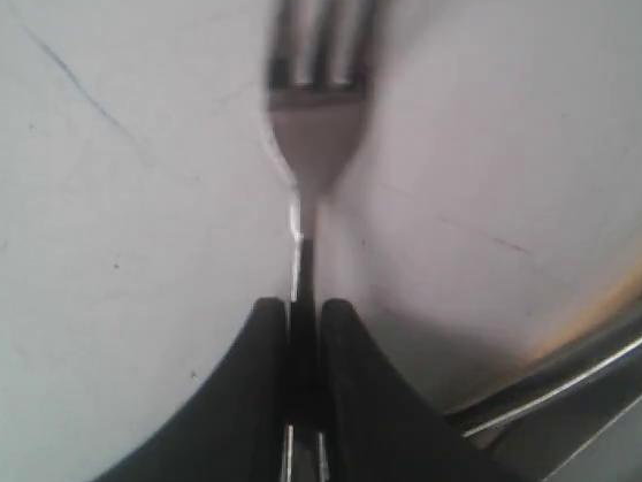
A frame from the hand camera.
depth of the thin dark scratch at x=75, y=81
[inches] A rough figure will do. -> It's about 5 in away.
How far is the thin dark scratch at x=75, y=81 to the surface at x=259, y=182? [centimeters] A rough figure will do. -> Around 5 cm, point to point.
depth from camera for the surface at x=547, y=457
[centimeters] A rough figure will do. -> Depth: 14 cm.
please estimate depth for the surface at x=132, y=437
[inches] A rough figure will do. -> Maybe 5 in.
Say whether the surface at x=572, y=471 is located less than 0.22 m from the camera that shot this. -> Yes.
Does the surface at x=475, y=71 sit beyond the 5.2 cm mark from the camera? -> Yes.
